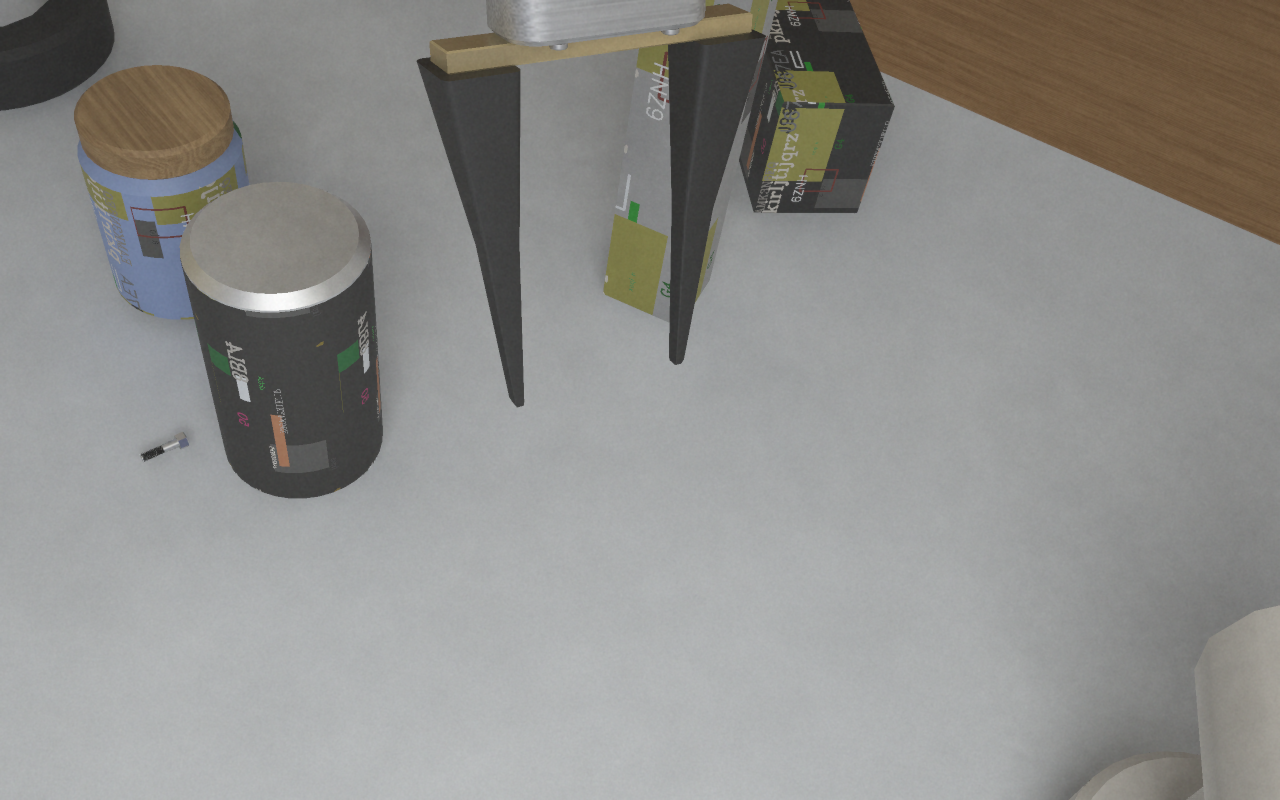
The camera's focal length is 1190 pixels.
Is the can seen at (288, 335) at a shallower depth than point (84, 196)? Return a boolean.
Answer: True
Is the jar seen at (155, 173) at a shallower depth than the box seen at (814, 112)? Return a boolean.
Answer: True
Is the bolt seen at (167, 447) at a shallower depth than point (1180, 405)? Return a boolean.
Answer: True
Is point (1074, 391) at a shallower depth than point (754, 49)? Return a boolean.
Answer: False
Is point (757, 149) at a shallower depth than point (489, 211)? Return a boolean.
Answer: False
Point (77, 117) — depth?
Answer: Estimated at 483 millimetres.
